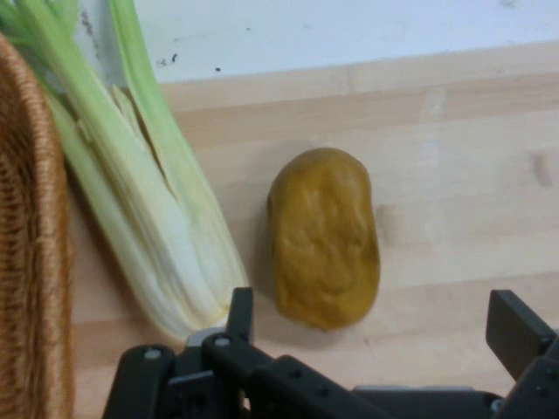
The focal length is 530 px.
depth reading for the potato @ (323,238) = 9.9 in.
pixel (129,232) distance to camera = 10.6 in.
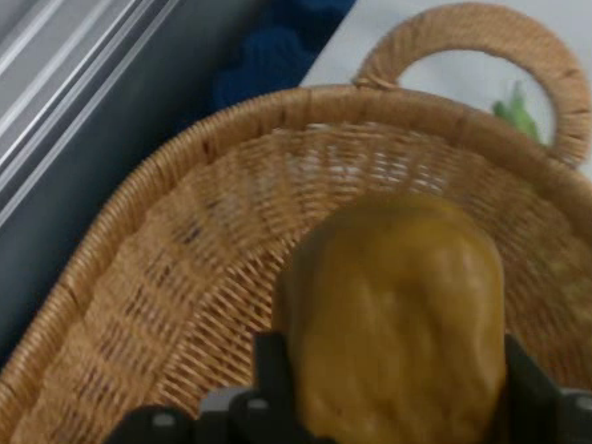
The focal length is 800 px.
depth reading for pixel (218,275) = 16.5 in.
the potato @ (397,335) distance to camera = 5.9 in.
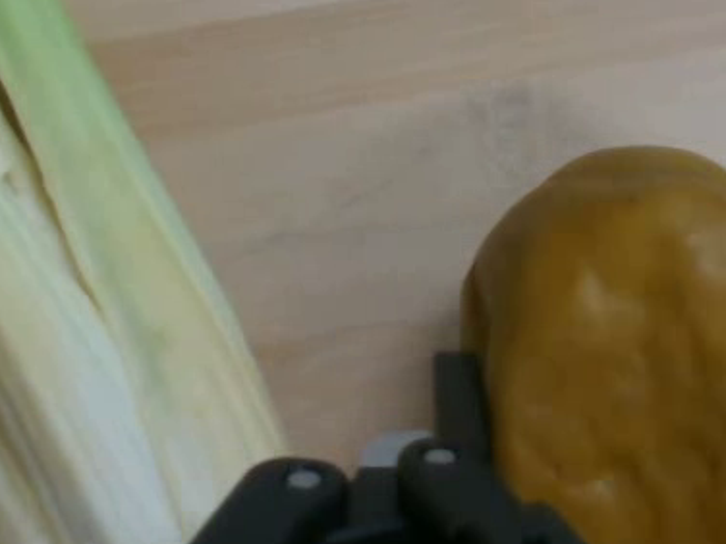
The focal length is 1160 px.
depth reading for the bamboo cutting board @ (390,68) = 10.0 in.
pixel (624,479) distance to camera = 5.9 in.
